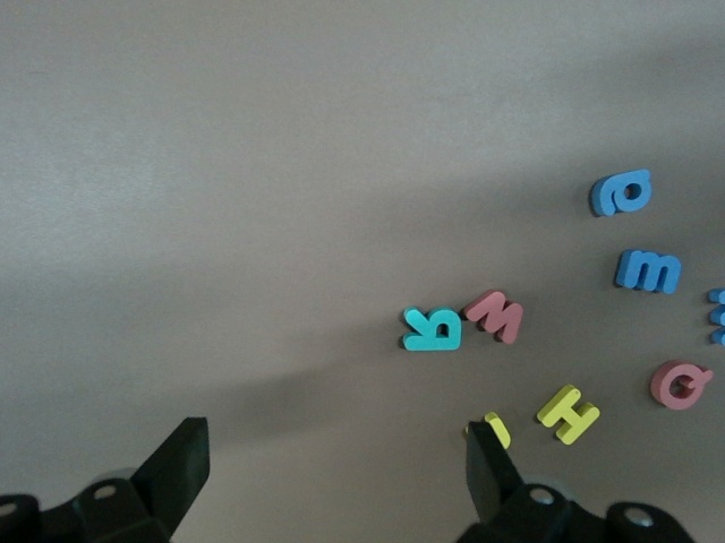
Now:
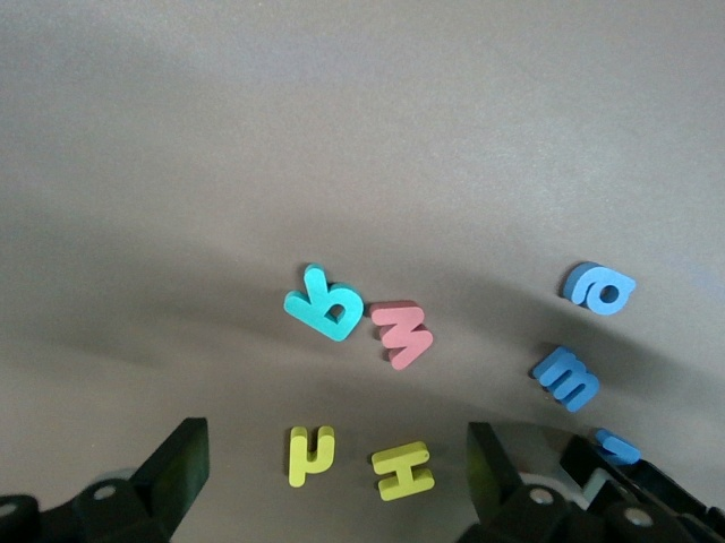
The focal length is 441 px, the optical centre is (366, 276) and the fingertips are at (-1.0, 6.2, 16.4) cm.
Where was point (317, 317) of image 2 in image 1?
[432, 341]
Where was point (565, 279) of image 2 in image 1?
[591, 203]
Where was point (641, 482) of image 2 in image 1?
out of view
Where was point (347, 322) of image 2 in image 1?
[454, 332]
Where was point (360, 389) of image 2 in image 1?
[495, 372]
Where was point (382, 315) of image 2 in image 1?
[474, 312]
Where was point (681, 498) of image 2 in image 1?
out of view
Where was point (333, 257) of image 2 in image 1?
[416, 295]
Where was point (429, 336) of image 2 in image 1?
[518, 306]
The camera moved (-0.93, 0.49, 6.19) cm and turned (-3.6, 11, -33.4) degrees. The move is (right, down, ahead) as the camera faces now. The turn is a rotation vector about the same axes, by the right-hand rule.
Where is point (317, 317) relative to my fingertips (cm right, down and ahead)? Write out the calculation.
Match in image 1: (432, 341)
Lens distortion: small
With the camera's turn undone = (432, 341) rotated by (3.6, -11, 33.4) degrees = (313, 316)
Parallax in x = 313 - 317 = -4 px, too small to triangulate
Estimated depth ~ 20.5 cm
Right of the camera = (x - centre x) * depth / focal length = (317 - 366) * 20.5 / 441 = -2.3 cm
Down from the camera = (y - centre y) * depth / focal length = (317 - 276) * 20.5 / 441 = 1.9 cm
Offset = (right, down, depth) - fingertips = (-2.3, 1.9, 20.5) - (-1.0, 6.2, 16.4) = (-1.3, -4.3, 4.1) cm
Between the fingers? no
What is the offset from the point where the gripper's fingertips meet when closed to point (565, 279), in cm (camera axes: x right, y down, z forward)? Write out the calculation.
Match in image 1: (591, 203)
Lens distortion: small
With the camera's turn undone = (591, 203) rotated by (3.6, -11, 33.4) degrees = (507, 286)
Parallax in x = 507 - 565 = -58 px
Pixels from centre = 507 - 366 = 141 px
Depth = (focal length * move right - pixels from centre * move ahead) / parallax = (441 * (-0.93) - 141 * 6.19) / (-58) = (-410.13 - 872.79) / (-58) = -1282.92 / (-58) = 22.1 cm
Right of the camera = (x - centre x) * depth / focal length = (565 - 366) * 22.1 / 441 = 10.0 cm
Down from the camera = (y - centre y) * depth / focal length = (279 - 276) * 22.1 / 441 = 0.2 cm
Offset = (right, down, depth) - fingertips = (10.0, 0.2, 22.1) - (-1.0, 6.2, 16.4) = (11.0, -6.0, 5.7) cm
Between the fingers? no
